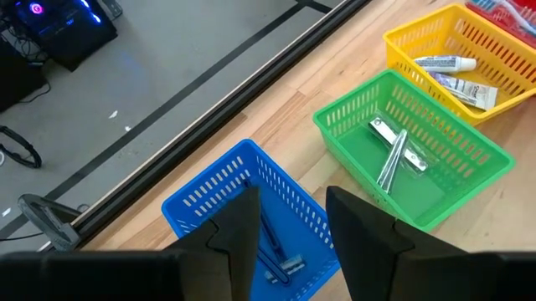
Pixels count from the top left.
the green basket seen at x=470, y=162 separation from fingertips:
245 mm
the red basket seen at x=496, y=13 distance from fingertips:
386 mm
Cam view up-or-down from the tool axis for the blue basket seen at x=296, y=216:
down
the yellow basket seen at x=453, y=32 distance from lens:
356 mm
forward reach from fingertips to the blue basket seen at x=296, y=216:
153 mm
left-right and up-down from the gripper axis to the yellow basket seen at x=453, y=32:
232 mm right and 85 mm up
the blue basket seen at x=296, y=216 side relative to gripper (left/right):
right
